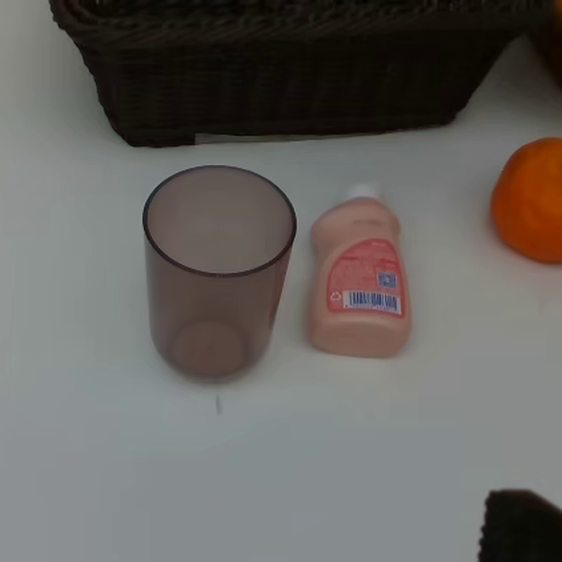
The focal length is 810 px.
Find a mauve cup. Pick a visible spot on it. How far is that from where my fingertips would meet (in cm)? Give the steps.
Where the fingertips would meet: pixel (233, 522), depth ≈ 12.4 cm
Mauve cup: pixel (219, 223), depth ≈ 37.6 cm
Forward = object depth - fingertip depth = 37.6 - 12.4 = 25.2 cm
Right of the fingertips ≈ 0.0 cm
Down from the fingertips ≈ -7.8 cm
Total distance = sqrt(forward^2 + right^2 + down^2) = sqrt(25.2^2 + 0.0^2 + (-7.8)^2) = 26.4 cm
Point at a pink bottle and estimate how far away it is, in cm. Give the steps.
Location: (360, 318)
Edges: (317, 269), (403, 272)
Span in pixels = sqrt((403 - 317)^2 + (272 - 269)^2) = 86 px
Real span ≈ 4.6 cm
Depth = focal length * real span / span in pixels = 810 * 4.6 / 86 = 43.3 cm
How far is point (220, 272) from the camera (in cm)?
36.6
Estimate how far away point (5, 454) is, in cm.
39.1
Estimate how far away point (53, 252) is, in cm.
47.0
